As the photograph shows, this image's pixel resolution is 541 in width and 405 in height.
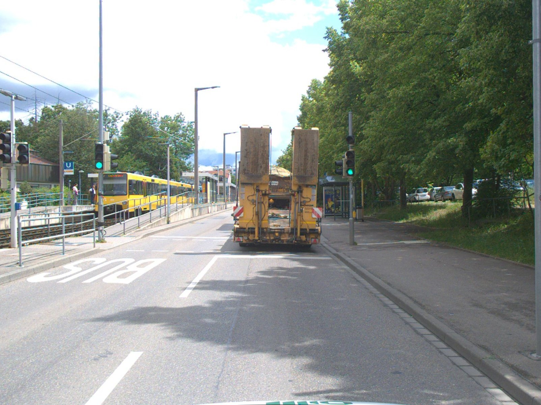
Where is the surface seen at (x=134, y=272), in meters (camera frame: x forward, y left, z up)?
(11.16, 2.77, -1.35)

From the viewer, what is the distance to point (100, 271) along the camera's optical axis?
36.7ft

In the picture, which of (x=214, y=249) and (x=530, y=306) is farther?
(x=214, y=249)

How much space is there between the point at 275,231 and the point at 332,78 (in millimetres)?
11379

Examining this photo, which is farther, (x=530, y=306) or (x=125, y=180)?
(x=125, y=180)

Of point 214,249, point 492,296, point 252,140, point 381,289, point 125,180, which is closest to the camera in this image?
point 492,296

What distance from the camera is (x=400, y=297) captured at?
26.8 feet

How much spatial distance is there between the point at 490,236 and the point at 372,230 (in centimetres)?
672

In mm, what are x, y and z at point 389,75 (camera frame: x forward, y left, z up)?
(18380, -4019, 4117)

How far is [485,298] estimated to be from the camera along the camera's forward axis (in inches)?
306

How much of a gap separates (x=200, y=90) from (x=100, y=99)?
25.1 metres

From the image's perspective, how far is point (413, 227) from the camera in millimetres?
24410

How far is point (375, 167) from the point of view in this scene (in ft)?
68.1

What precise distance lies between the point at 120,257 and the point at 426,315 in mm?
9145

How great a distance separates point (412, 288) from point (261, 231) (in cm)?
692

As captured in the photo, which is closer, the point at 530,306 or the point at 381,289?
the point at 530,306

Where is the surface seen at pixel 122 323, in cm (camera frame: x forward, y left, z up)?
(666, 180, -140)

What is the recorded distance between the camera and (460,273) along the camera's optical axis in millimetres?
10361

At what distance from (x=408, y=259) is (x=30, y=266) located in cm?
826

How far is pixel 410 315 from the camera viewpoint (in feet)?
24.2

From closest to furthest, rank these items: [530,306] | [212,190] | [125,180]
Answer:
1. [530,306]
2. [125,180]
3. [212,190]

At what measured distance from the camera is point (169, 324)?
6.65 meters

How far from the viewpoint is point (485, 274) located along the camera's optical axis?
1013 cm
